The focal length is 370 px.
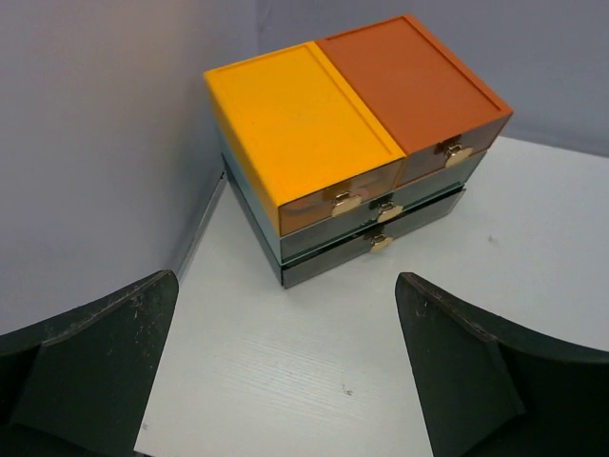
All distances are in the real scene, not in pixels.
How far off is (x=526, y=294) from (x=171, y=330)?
55.2 centimetres

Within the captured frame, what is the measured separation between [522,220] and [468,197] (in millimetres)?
99

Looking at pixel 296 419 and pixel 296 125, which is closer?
pixel 296 125

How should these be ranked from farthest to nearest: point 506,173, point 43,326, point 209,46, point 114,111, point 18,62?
point 506,173 → point 209,46 → point 114,111 → point 18,62 → point 43,326

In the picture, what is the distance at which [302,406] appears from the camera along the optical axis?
0.503 metres

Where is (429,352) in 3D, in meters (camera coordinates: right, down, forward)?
(0.039, 0.036, 0.112)

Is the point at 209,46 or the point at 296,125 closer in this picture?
the point at 296,125

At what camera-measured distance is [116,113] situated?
406 millimetres

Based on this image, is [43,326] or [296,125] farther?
[296,125]

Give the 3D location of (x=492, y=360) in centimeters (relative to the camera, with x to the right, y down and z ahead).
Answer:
(3.9, 2.6, 7.6)

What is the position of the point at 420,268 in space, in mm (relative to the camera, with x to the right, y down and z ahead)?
(194, 54, 604)

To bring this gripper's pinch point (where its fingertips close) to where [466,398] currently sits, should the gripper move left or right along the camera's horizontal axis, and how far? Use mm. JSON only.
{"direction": "right", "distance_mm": 45}

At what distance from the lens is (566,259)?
613 mm

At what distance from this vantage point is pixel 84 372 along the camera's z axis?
0.086m

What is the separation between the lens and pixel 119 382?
102mm

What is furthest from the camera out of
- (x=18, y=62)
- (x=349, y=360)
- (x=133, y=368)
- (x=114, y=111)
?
(x=349, y=360)

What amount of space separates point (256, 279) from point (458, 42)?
1.782 ft

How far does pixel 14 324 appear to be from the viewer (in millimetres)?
341

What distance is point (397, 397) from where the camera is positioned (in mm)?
509

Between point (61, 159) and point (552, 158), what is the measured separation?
813 millimetres

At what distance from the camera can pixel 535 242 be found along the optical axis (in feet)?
2.064

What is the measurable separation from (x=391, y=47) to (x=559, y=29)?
0.979 ft

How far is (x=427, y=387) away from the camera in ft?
0.375

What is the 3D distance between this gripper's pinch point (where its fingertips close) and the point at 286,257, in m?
0.348

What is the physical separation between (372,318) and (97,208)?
39.9 centimetres

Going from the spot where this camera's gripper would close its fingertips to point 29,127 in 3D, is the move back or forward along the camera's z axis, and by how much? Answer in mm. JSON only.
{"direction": "forward", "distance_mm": 157}

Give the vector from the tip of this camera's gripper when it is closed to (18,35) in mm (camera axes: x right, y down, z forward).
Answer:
(-208, -167, 129)
